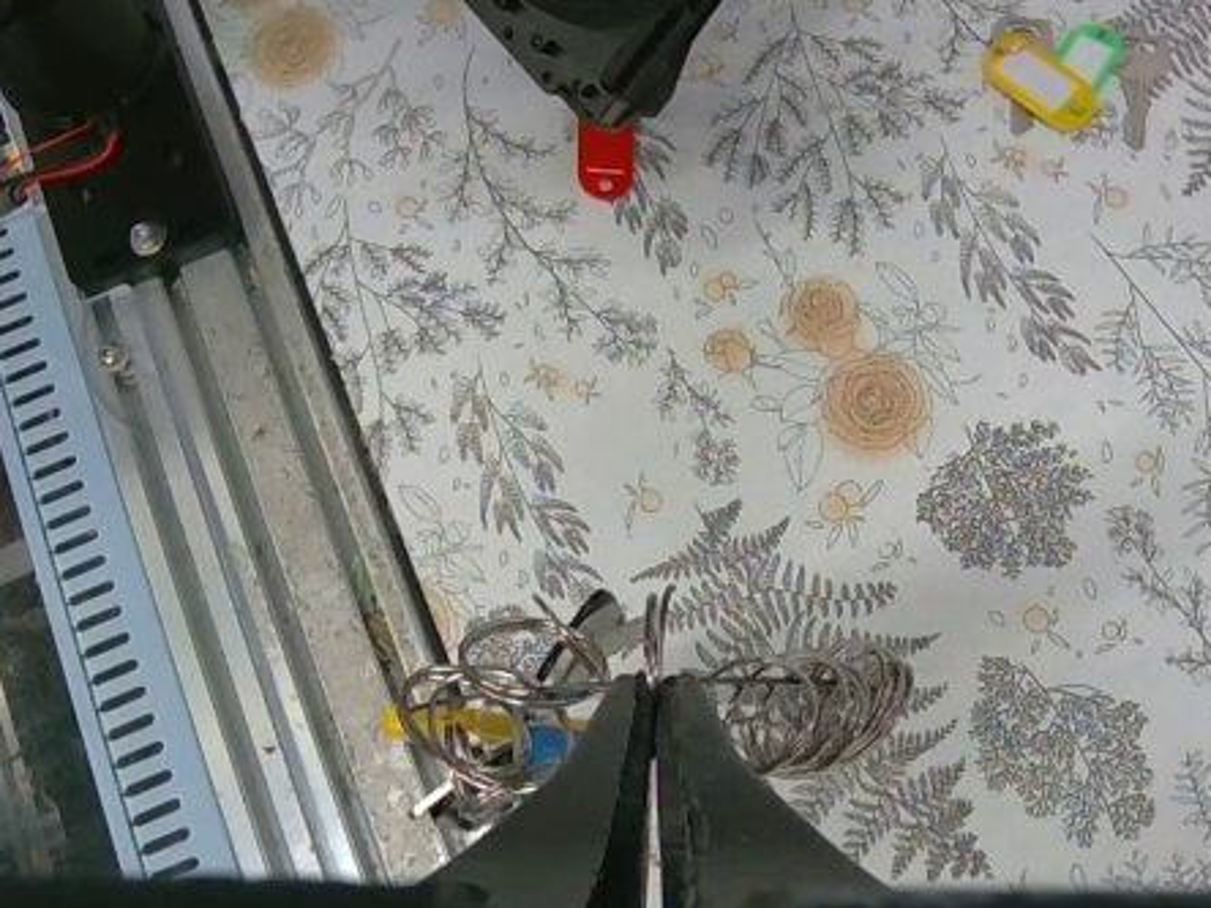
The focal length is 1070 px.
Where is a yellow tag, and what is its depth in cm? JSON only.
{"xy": [1021, 69], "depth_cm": 42.0}
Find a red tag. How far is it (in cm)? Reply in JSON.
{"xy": [595, 164], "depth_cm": 42.3}
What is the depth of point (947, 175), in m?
0.417
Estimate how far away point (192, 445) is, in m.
0.413
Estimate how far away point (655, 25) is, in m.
0.334
